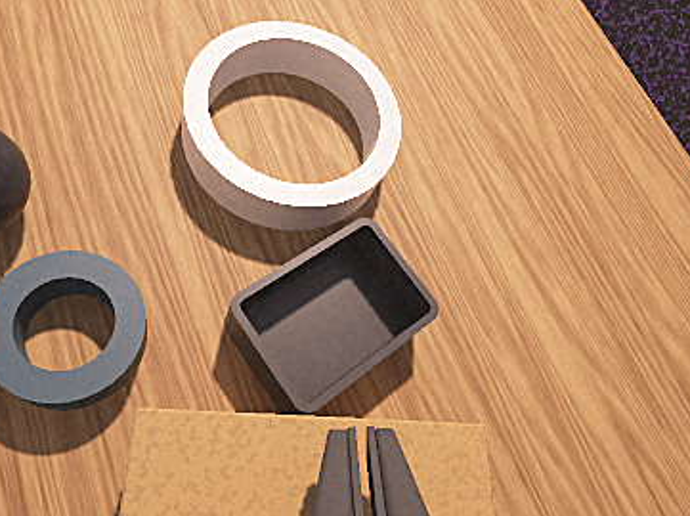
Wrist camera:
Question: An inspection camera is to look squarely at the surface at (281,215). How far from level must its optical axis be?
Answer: 0 deg

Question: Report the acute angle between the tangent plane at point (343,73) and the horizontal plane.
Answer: 89 deg

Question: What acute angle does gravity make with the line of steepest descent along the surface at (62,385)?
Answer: 90 deg

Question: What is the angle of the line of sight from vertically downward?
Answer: 27 deg

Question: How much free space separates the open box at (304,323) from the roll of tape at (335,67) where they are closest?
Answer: 1.0 cm

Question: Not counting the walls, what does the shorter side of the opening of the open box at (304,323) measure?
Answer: 4.2 cm

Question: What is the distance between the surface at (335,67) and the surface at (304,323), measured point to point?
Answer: 12.3 cm

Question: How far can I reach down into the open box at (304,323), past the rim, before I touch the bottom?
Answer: 2.2 cm

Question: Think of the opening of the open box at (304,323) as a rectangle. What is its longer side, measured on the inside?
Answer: 6.2 cm

